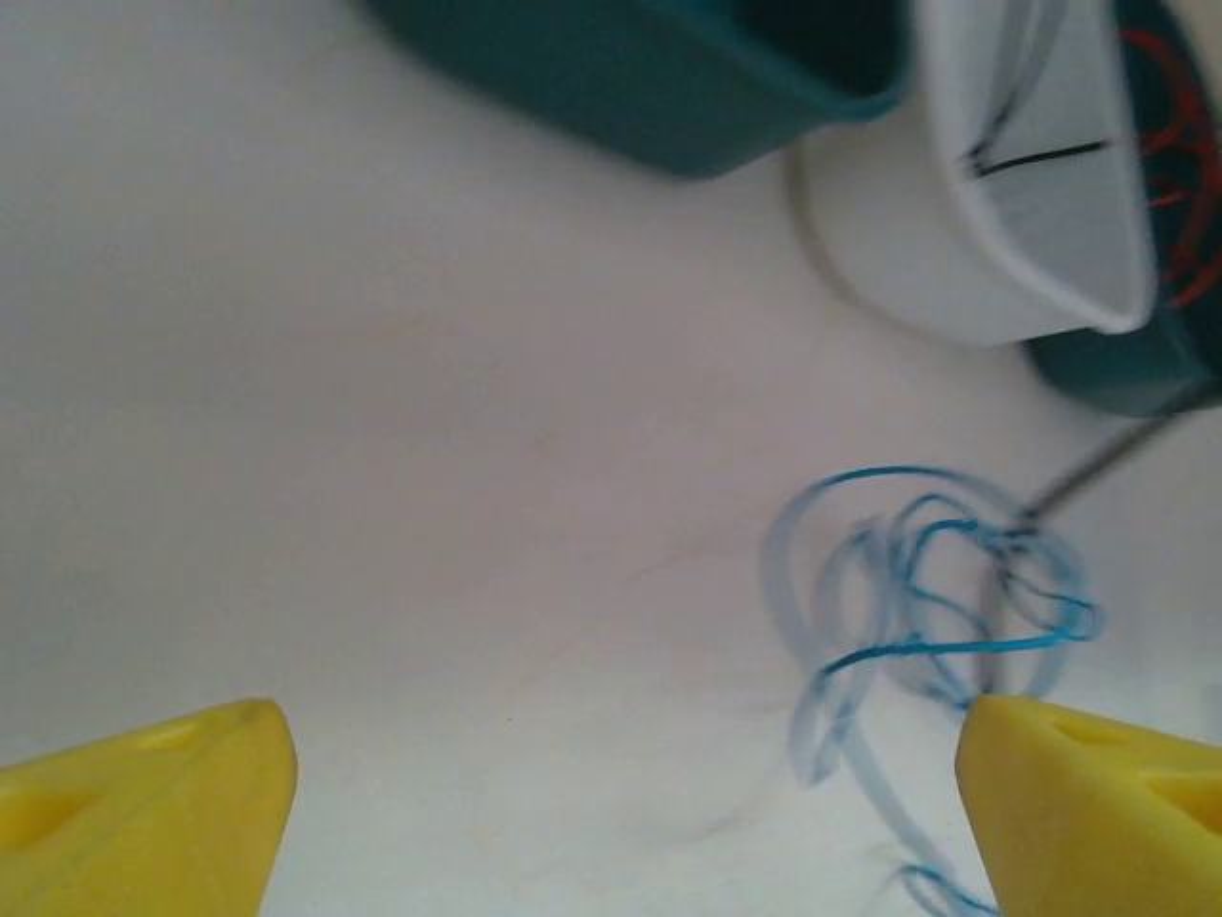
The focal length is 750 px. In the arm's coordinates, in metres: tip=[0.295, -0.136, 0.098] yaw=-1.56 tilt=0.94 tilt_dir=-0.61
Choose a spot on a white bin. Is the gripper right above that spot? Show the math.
White bin: at (1037, 249)
Going straight down, the gripper lands at: (379, 710)
Gap right in the picture ≈ 0.282 m
Gap up in the picture ≈ 0.193 m
Picture right, in the arm's axes = (cos(yaw), sin(yaw)) = (cos(-1.56), sin(-1.56)) = (0.011, -1.000)
Picture up, in the arm's axes = (-sin(yaw), cos(yaw)) = (1.000, 0.011)
Move = gap right * picture right + gap up * picture up = 0.282 * (0.011, -1.000) + 0.193 * (1.000, 0.011) = (0.196, -0.280) m
New position = tip + move = (0.295, -0.136) + (0.196, -0.280) = (0.491, -0.416) m
Length of the move = sqrt(0.196^2 + (-0.280)^2) = 0.342 m
Lined up (within 0.02 m)? 0.342 >= 0.02, so no
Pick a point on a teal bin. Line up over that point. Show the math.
Teal bin: at (690, 86)
Going straight down, the gripper lands at: (379, 710)
Gap right in the picture ≈ 0.046 m
Gap up in the picture ≈ 0.144 m
Picture right, in the arm's axes = (cos(yaw), sin(yaw)) = (cos(-1.56), sin(-1.56)) = (0.011, -1.000)
Picture up, in the arm's axes = (-sin(yaw), cos(yaw)) = (1.000, 0.011)
Move = gap right * picture right + gap up * picture up = 0.046 * (0.011, -1.000) + 0.144 * (1.000, 0.011) = (0.145, -0.044) m
New position = tip + move = (0.295, -0.136) + (0.145, -0.044) = (0.440, -0.180) m
Length of the move = sqrt(0.145^2 + (-0.044)^2) = 0.152 m
Already lined up (within 0.02 m)? 0.152 >= 0.02, so no
